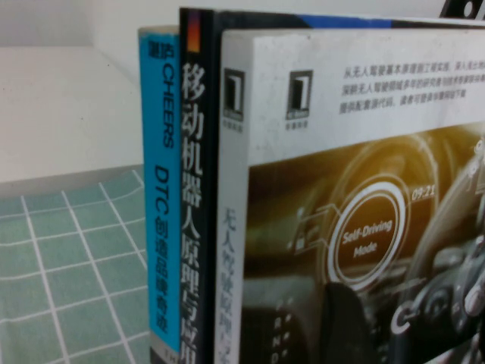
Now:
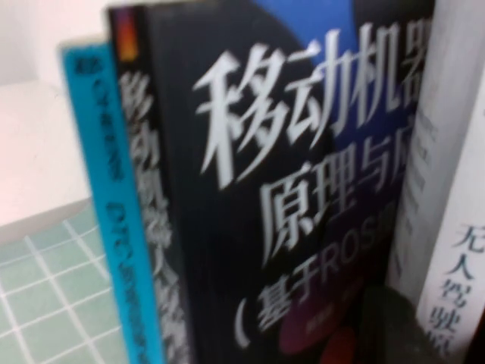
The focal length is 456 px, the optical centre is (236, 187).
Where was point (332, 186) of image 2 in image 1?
moved
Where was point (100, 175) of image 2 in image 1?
[154, 141]
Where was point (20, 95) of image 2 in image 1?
[76, 59]
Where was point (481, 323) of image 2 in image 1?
moved
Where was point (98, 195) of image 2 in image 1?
[149, 158]
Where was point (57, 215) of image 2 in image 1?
[94, 177]
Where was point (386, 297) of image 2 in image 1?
on the gripper
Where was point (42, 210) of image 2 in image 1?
[81, 170]
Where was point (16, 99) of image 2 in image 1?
[71, 63]
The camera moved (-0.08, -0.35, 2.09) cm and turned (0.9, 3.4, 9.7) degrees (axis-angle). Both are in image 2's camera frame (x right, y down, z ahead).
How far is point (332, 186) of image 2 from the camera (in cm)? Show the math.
In image 1: it moved, so can't triangulate
Estimated depth ≈ 11.8 cm
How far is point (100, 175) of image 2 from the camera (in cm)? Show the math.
In image 1: (154, 141)
Lens distortion: small
Without the rotation = (154, 141) rotated by (-0.9, -3.4, -9.7) degrees = (120, 165)
Shift in x = 120 - 100 = 20 px
Pixels from centre = 120 - 236 = -116 px
Depth = (focal length × move right - pixels from centre × move ahead) / shift = (456 × (-0.08) - (-116) × 2.09) / 20 = (-36.48 - (-242.44)) / 20 = 205.96 / 20 = 10.3 cm
